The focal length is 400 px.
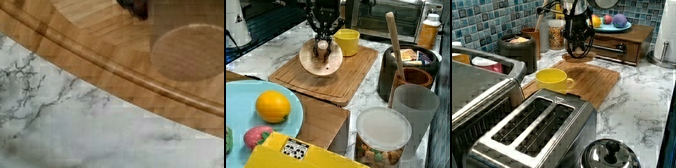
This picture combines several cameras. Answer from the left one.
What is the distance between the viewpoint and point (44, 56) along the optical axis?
29.8 centimetres

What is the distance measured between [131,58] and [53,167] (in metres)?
0.130

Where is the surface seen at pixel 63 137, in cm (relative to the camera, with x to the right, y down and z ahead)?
(-4.1, 4.6, 34.3)

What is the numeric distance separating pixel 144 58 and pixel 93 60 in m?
0.037

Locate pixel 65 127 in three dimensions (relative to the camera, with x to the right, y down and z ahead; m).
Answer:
(-0.040, 0.037, 0.339)

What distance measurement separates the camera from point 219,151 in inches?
13.01

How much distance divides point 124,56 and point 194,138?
95mm

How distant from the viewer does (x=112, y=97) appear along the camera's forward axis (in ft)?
1.064

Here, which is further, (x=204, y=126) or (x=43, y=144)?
(x=43, y=144)

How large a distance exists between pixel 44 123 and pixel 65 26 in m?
0.095

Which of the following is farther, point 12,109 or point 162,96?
point 12,109

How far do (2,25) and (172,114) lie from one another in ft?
0.473

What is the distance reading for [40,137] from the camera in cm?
34.6

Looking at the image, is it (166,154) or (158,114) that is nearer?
(158,114)

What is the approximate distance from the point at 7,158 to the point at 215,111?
18.7 centimetres

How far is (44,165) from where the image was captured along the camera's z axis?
356 millimetres

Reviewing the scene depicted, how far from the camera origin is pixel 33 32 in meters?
0.293

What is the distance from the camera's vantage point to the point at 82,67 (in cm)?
29.9

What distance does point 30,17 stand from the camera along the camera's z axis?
0.950ft

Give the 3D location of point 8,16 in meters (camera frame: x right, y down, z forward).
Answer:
(-0.076, -0.050, 0.291)

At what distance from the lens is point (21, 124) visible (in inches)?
13.54
